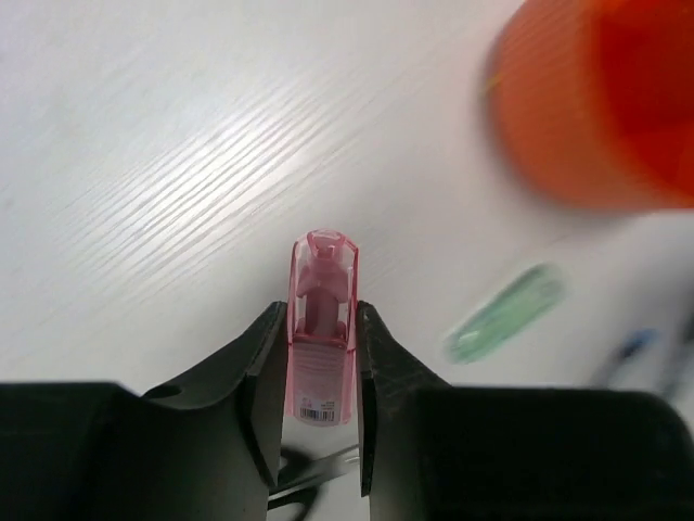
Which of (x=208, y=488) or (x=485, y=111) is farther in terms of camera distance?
(x=485, y=111)

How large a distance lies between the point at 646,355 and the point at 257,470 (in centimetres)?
34.4

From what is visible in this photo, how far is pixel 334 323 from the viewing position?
0.493 feet

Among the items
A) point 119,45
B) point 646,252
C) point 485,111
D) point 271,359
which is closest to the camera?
point 271,359

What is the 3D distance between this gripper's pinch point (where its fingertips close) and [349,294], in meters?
0.01

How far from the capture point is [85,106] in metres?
0.23

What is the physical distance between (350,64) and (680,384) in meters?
0.34

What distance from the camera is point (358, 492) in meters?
0.28

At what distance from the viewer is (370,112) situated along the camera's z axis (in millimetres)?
260

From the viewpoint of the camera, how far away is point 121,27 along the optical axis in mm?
229

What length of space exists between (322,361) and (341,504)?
17.9 cm

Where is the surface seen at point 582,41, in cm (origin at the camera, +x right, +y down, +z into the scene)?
(10.4, -9.5, 17.9)

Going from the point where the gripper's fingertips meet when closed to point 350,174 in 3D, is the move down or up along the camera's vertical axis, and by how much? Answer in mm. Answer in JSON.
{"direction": "up", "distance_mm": 72}

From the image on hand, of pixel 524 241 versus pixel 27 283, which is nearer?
pixel 27 283

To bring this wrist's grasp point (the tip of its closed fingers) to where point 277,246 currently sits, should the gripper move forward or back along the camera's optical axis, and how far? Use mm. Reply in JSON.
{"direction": "forward", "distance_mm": 107}

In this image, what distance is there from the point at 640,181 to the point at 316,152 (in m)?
0.17

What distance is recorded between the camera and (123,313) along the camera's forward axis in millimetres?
242

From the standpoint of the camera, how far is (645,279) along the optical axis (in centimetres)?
31.3

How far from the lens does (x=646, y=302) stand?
1.035 feet

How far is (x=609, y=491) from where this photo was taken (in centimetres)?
2.9

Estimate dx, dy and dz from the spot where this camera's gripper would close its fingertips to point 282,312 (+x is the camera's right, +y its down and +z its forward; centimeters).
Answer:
(-1.2, -0.2, -1.6)

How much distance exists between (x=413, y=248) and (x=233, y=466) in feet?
0.72

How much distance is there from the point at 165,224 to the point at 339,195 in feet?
0.34

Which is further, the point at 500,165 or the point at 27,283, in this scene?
the point at 500,165

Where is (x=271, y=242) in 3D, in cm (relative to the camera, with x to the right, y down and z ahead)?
(-4.0, -1.3, 25.6)

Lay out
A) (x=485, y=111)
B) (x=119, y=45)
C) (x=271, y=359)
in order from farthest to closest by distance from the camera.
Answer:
(x=485, y=111)
(x=119, y=45)
(x=271, y=359)

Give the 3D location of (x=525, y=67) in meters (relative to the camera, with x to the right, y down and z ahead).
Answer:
(0.094, -0.099, 0.213)
